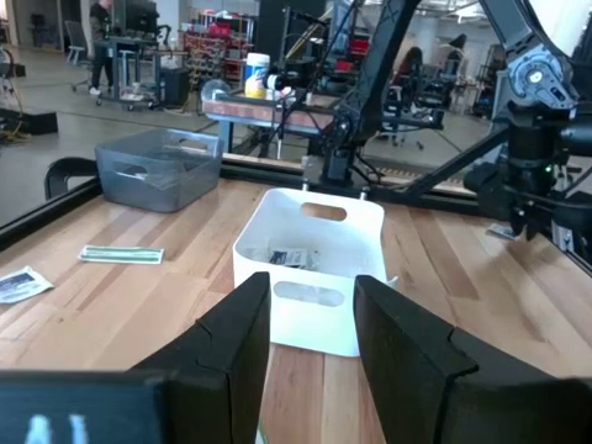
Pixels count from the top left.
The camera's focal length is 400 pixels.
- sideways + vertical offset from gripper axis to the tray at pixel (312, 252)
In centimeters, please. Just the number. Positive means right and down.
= 2.5, 14.7
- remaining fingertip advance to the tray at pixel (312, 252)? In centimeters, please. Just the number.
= 36.7
